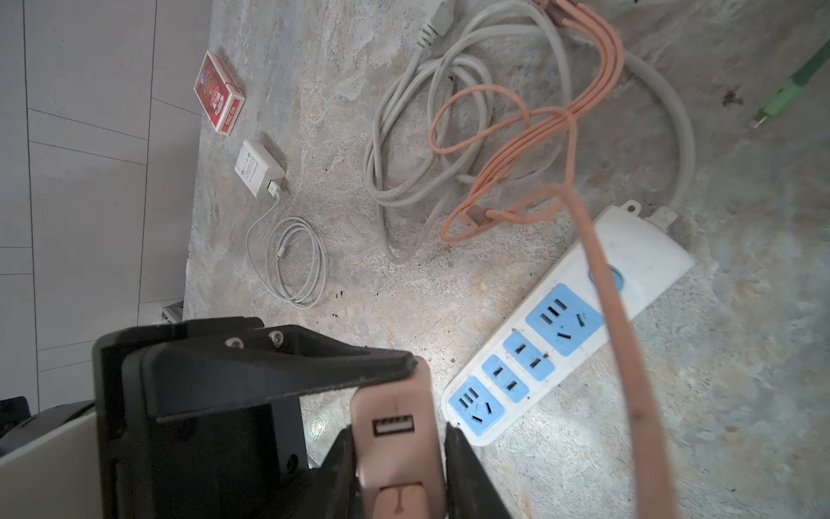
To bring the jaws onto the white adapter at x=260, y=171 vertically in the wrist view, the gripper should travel 1.3 inches up.
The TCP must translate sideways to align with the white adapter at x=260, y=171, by 7.1 inches to the left.
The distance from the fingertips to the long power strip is 5.8 inches.
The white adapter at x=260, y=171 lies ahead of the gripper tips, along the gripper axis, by 12.4 inches.
